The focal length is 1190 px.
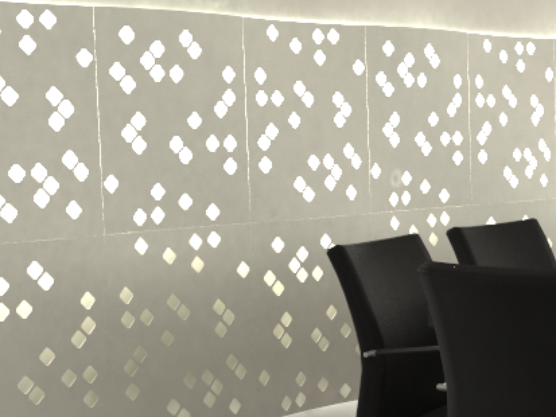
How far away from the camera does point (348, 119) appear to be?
419cm

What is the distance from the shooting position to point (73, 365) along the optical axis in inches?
131

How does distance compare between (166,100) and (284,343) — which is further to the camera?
(284,343)

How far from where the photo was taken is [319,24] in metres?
4.12

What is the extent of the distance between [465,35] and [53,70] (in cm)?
192

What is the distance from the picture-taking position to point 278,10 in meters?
4.03

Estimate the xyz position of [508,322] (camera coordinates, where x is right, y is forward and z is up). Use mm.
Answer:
(334, 1806, -168)

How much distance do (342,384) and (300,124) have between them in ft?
3.00

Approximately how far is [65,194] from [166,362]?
627 millimetres

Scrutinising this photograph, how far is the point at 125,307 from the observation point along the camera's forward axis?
11.4ft

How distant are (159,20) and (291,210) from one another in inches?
31.4

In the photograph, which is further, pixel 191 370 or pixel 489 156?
pixel 489 156

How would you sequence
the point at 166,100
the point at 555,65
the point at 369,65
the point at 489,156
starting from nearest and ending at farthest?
the point at 166,100 → the point at 369,65 → the point at 489,156 → the point at 555,65

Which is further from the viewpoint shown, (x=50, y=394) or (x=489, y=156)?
(x=489, y=156)

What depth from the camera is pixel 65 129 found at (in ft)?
10.9

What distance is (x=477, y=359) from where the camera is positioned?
1.88 metres

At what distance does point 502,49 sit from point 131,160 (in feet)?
6.46

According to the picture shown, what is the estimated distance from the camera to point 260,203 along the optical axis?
12.7 ft

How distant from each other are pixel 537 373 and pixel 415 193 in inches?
107

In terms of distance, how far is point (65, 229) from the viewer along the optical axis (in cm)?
329

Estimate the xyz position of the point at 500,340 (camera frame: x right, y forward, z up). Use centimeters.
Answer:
(33, 183, -20)

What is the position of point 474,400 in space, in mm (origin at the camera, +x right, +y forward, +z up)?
(305, 1913, -302)

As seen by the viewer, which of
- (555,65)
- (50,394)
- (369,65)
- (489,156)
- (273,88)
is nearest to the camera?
(50,394)
